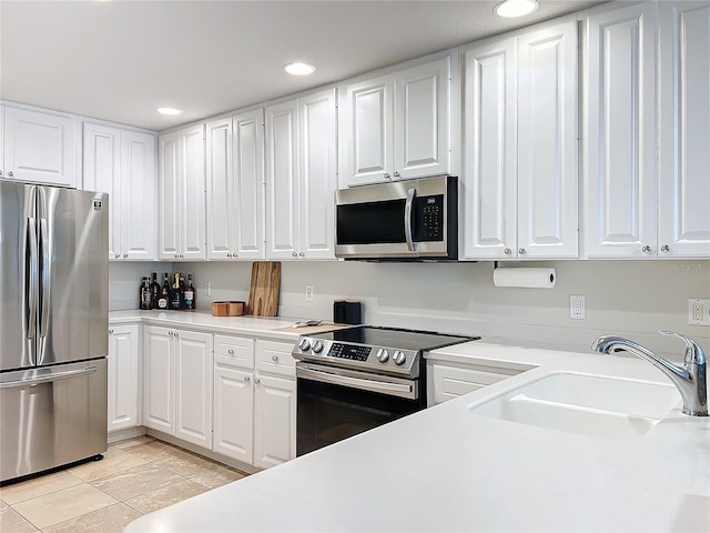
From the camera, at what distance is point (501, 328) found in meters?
2.81

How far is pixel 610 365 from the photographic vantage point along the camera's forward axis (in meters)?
2.04

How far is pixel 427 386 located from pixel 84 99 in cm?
294

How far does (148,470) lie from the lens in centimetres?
336

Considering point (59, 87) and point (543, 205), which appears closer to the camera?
point (543, 205)

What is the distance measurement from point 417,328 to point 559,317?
33.2 inches

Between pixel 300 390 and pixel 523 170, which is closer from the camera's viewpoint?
pixel 523 170

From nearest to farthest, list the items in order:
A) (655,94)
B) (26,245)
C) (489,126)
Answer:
(655,94), (489,126), (26,245)

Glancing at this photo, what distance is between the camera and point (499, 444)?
1.12 meters

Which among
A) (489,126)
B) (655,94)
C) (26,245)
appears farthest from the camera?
(26,245)

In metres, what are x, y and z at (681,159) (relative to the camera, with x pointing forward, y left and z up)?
(2.01, -1.25, 0.41)

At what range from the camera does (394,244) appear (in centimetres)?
279

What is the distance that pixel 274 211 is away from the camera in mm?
3510

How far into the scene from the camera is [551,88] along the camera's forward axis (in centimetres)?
232

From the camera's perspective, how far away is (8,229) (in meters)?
3.10

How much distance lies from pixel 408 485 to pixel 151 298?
13.3ft

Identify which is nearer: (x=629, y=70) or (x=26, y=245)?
(x=629, y=70)

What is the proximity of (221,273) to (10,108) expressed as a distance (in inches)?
73.0

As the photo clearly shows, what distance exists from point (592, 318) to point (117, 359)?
316 centimetres

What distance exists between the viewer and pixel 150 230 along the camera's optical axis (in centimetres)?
435

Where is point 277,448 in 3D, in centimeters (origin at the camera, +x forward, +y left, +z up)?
(299, 44, -104)

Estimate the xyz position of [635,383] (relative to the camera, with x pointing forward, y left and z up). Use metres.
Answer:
(1.74, -0.93, -0.39)

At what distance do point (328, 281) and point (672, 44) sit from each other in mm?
2344
